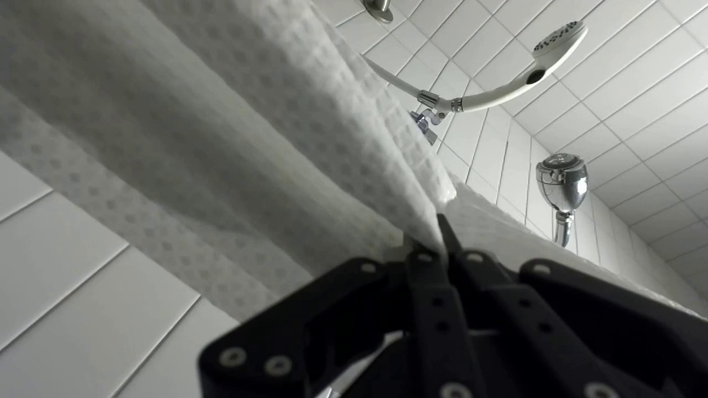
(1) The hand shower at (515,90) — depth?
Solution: From the look of it, the hand shower at (515,90) is 39.4 cm from the camera.
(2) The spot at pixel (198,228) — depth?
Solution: From the look of it, the spot at pixel (198,228) is 16.8 cm from the camera.
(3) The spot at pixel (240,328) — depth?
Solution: From the look of it, the spot at pixel (240,328) is 9.5 cm from the camera.
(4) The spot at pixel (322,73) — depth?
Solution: From the look of it, the spot at pixel (322,73) is 12.3 cm from the camera.
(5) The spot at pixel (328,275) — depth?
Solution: From the look of it, the spot at pixel (328,275) is 11.7 cm from the camera.
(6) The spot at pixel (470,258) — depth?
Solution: From the look of it, the spot at pixel (470,258) is 12.7 cm from the camera.
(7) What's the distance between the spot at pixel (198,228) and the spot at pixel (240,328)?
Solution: A string stretched from the spot at pixel (198,228) to the spot at pixel (240,328) would measure 8.4 cm.
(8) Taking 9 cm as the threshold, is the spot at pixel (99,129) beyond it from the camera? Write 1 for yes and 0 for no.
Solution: 1
